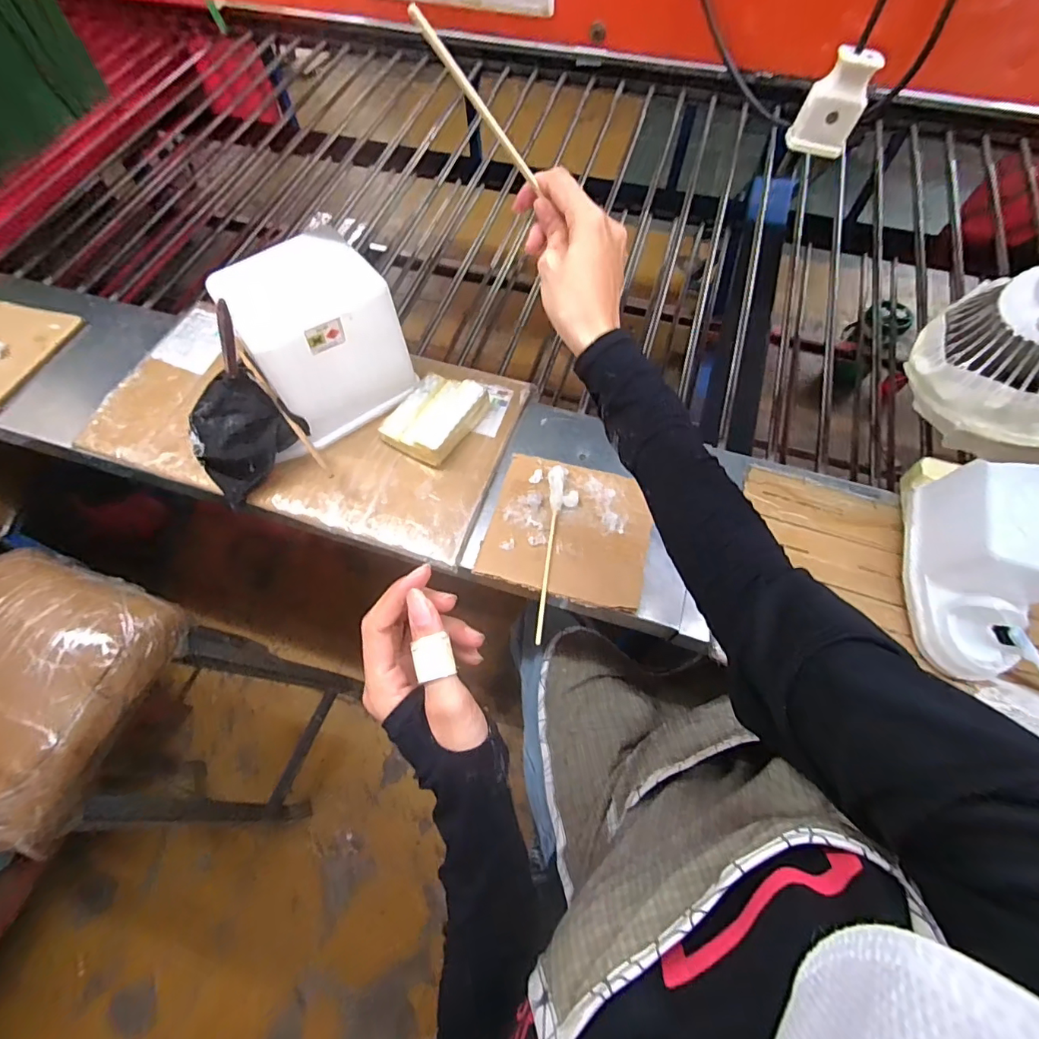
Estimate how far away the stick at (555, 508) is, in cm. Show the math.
Endpoints: (555, 465), (540, 644)
Physical size ≈ 19.5 cm
Apparent size = √((555 − 540)² + (644 − 465)²) = 180 px
Focal length ≈ 500 px
Depth = focal length × physical size / apparent size = 500 × 19.5 / 180 = 54.2 cm
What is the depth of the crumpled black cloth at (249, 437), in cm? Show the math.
Endpoints: (201, 394), (270, 474)
Physical size ≈ 11.9 cm
Apparent size = √((270 − 201)² + (474 − 394)²) = 106 px
Depth = focal length × physical size / apparent size = 500 × 11.9 / 106 = 56.1 cm
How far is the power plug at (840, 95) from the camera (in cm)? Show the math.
Endpoints: (867, 48), (814, 156)
Physical size ≈ 6.6 cm
Apparent size = √((867 − 814)² + (156 − 48)²) = 120 px
Depth = focal length × physical size / apparent size = 500 × 6.6 / 120 = 27.5 cm
